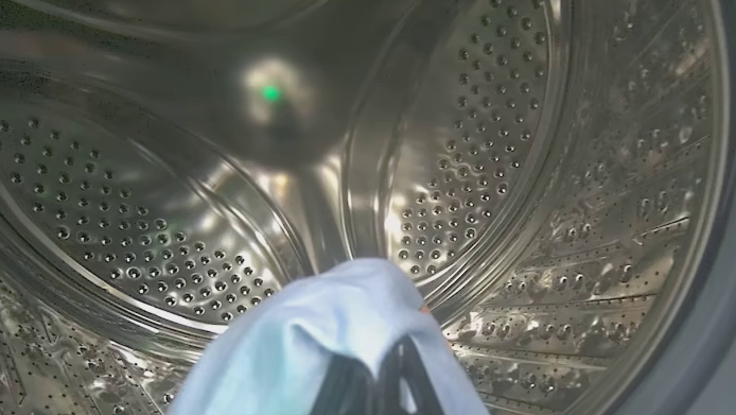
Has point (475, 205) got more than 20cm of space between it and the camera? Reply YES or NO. YES
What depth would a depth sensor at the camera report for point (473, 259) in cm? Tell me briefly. Maybe 44.0cm.
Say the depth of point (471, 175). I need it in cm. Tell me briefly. The camera is 41.5cm from point (471, 175).
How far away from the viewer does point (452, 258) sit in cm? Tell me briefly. 43.5cm from the camera.
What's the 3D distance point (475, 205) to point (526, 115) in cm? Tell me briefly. Roughly 8.0cm in a straight line.
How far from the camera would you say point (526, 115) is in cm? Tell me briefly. Maybe 39.5cm.
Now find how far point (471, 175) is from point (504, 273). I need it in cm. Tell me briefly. It's about 9.0cm.
